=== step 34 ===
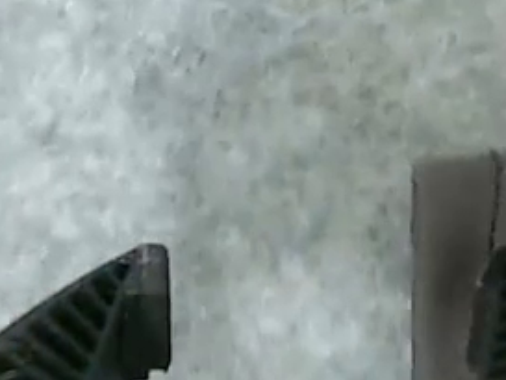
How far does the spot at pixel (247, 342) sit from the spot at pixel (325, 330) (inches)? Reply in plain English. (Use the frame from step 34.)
0.5 inches

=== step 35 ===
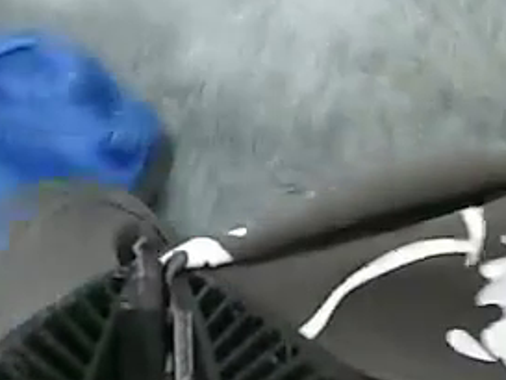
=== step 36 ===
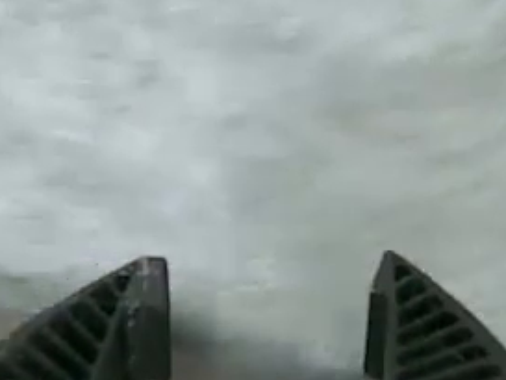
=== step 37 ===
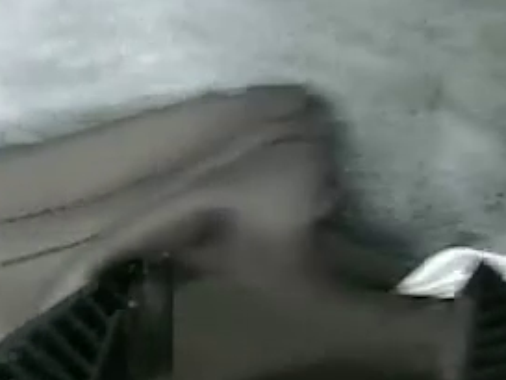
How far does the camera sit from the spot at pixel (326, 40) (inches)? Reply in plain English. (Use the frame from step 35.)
It's roughly 8.8 inches from the lens.

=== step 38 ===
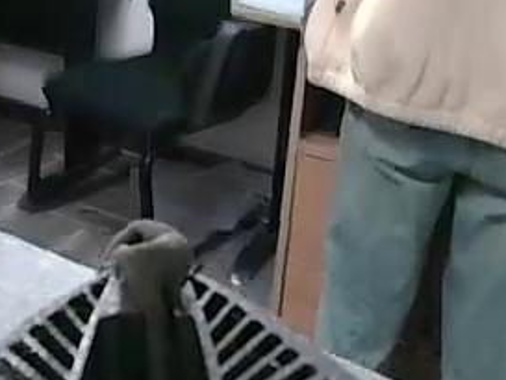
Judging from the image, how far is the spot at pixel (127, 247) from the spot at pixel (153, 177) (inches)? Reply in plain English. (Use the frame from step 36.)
~0.6 inches

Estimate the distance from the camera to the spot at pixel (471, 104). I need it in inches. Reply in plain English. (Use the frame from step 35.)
Approximately 9.0 inches.

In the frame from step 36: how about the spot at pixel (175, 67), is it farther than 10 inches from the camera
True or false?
false

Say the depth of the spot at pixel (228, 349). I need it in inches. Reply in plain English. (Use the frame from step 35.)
Depth: 4.3 inches.

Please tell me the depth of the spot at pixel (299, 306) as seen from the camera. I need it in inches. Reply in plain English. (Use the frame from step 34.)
Estimated at 5.5 inches.

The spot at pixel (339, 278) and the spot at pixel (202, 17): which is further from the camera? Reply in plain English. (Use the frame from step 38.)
That would be the spot at pixel (202, 17).

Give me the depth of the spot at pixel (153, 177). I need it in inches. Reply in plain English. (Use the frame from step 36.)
Estimated at 6.0 inches.

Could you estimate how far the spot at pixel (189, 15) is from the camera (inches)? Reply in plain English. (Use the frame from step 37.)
4.8 inches.

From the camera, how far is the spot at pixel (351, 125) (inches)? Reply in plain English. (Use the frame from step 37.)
Maybe 5.3 inches.

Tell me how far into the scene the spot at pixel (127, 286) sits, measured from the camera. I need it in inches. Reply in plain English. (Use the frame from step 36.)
About 4.8 inches.

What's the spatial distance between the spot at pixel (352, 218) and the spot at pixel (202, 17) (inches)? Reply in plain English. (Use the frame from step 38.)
About 46.0 inches, straight-line.

